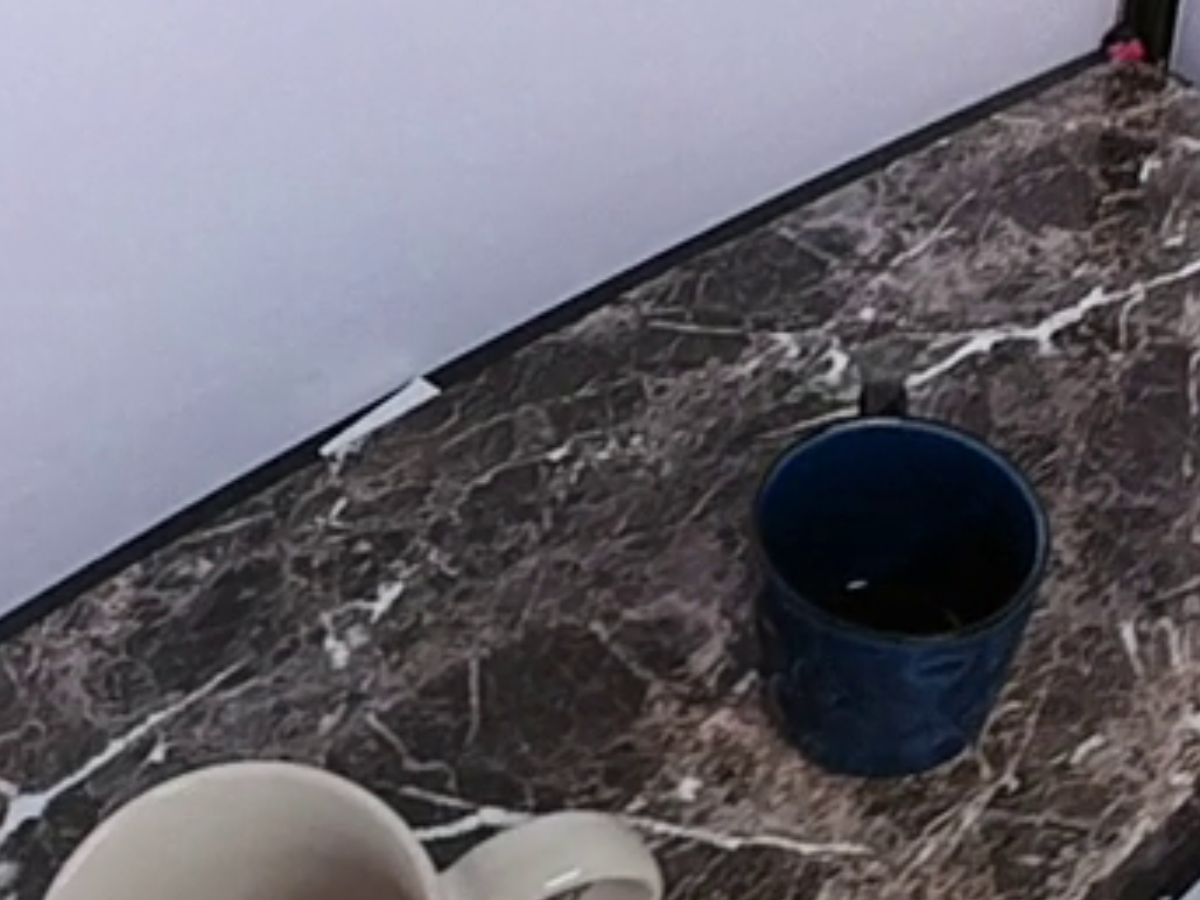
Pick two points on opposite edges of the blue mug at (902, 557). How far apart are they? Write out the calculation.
Physical size ~ 11.2 cm
Edges: (902, 414), (902, 772)
Apparent size = 772 - 414 = 358 px
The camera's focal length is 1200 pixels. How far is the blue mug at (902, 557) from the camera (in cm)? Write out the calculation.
Distance from the camera = focal length * physical size / apparent size = 1200 * 11.2 / 358 = 37.5 cm
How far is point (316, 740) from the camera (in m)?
0.423
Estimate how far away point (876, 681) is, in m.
0.331
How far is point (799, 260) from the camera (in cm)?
55.8
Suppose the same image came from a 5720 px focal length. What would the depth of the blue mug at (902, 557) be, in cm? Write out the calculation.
Distance from the camera = focal length * physical size / apparent size = 5720 * 11.2 / 358 = 178.9 cm
